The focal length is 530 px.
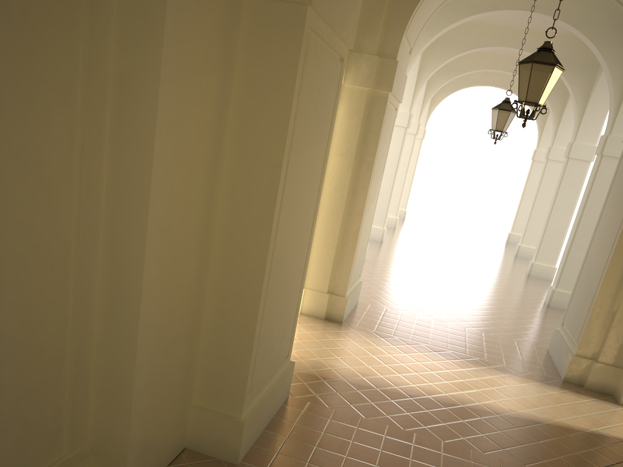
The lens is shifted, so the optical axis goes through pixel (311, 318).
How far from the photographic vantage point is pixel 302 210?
15.5 ft

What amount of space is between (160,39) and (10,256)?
4.56 feet

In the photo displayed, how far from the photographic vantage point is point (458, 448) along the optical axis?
559cm

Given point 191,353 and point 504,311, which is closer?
point 191,353

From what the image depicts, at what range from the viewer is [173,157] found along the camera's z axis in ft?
10.7

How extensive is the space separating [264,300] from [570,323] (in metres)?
6.34

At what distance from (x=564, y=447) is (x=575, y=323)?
3074 mm

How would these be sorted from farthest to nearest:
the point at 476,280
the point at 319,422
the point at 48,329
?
1. the point at 476,280
2. the point at 319,422
3. the point at 48,329

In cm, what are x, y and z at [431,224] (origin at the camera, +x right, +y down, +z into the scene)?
(558, -441, 2488)

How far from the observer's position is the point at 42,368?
311cm

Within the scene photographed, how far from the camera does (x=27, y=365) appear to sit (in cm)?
297

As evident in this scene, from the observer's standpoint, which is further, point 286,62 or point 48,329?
point 286,62

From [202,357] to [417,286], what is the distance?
28.1 ft

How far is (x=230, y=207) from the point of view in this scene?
4.05 meters

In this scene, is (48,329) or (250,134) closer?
(48,329)

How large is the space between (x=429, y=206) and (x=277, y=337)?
31121mm

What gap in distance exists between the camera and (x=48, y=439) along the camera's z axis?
10.9ft

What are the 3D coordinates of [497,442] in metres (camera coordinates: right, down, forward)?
(2.05, 1.37, 5.88)

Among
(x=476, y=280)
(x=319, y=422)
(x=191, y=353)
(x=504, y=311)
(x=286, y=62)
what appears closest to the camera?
(x=286, y=62)

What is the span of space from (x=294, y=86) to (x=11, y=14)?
1.85 m

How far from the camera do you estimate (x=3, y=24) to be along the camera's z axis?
228 cm

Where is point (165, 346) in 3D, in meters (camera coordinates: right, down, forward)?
(-1.04, 0.20, 3.80)

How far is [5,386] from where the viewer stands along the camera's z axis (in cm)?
285
